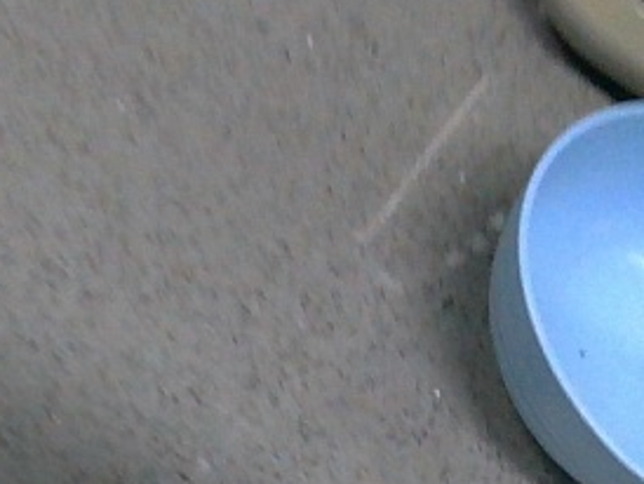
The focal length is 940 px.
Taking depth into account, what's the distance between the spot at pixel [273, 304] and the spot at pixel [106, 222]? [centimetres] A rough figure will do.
6

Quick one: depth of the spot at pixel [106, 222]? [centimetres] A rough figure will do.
28

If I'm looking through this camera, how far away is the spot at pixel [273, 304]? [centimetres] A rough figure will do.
29

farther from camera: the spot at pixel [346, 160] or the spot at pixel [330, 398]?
spot at pixel [346, 160]

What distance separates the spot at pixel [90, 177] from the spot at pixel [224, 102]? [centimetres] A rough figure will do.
6

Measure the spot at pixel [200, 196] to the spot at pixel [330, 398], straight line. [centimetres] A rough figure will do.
8

